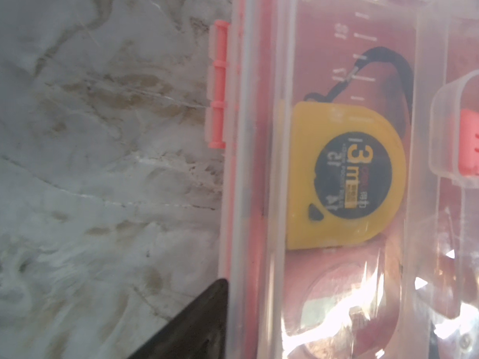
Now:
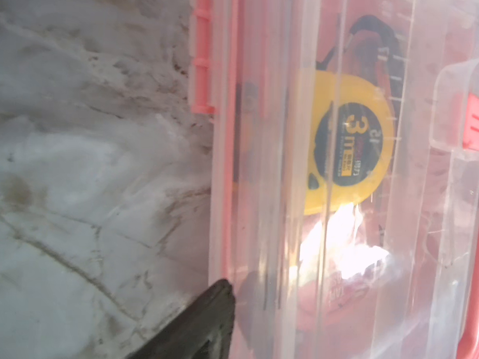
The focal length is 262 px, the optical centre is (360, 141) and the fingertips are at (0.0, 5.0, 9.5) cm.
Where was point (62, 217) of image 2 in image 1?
[182, 295]
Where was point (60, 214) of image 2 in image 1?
[180, 293]
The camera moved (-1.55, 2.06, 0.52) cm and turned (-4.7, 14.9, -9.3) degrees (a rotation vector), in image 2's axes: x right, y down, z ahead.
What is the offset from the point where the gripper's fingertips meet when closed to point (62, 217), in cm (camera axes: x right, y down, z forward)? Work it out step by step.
In image 1: (182, 295)
Lens distortion: small, but non-square pixels can throw off triangulation
Estimated depth ≈ 12.6 cm
Right of the camera ≈ -14.4 cm
Down from the camera ≈ 3.4 cm
From the fingertips = (right, down, depth) − fingertips = (-14.4, 3.4, 12.6) − (0.0, 5.0, 9.5) = (-14.4, -1.6, 3.1) cm
Between the fingers? no
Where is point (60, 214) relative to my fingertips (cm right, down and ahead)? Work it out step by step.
In image 1: (180, 293)
Lens distortion: small, but non-square pixels can throw off triangulation
Estimated depth ≈ 12.6 cm
Right of the camera ≈ -14.5 cm
Down from the camera ≈ 3.3 cm
From the fingertips = (right, down, depth) − fingertips = (-14.5, 3.3, 12.6) − (0.0, 5.0, 9.5) = (-14.5, -1.7, 3.1) cm
Between the fingers? no
